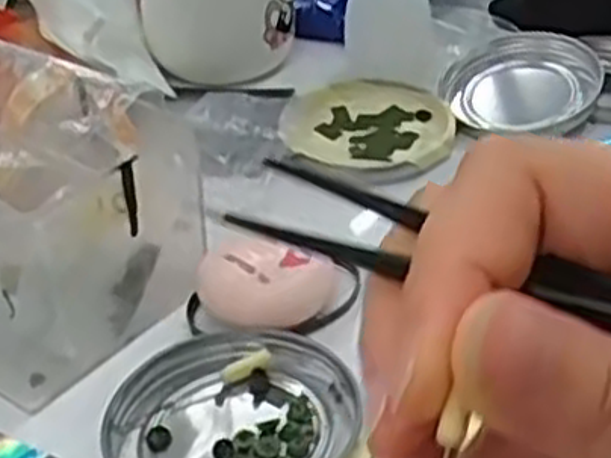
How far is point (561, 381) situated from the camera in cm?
14.7

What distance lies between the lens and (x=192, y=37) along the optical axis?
53.1cm

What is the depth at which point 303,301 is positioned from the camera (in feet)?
1.21

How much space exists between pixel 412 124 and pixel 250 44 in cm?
9.8

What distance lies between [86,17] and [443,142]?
0.17m

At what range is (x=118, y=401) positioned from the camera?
349 mm

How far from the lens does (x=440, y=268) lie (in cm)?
15.4

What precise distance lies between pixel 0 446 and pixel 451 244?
0.23m

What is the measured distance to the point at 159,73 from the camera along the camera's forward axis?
527 mm

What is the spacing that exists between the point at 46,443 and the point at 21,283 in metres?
0.05

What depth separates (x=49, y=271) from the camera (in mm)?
343

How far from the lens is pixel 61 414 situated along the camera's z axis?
1.158ft

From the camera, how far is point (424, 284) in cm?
15.5

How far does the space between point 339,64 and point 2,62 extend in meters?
0.19

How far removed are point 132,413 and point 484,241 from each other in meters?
0.22

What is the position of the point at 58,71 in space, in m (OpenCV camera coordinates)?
(-0.092, -0.060, 0.400)

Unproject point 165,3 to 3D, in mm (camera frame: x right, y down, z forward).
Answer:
(-69, -113, 522)

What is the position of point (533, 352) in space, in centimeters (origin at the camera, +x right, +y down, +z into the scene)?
(3.2, 1.8, 14.5)
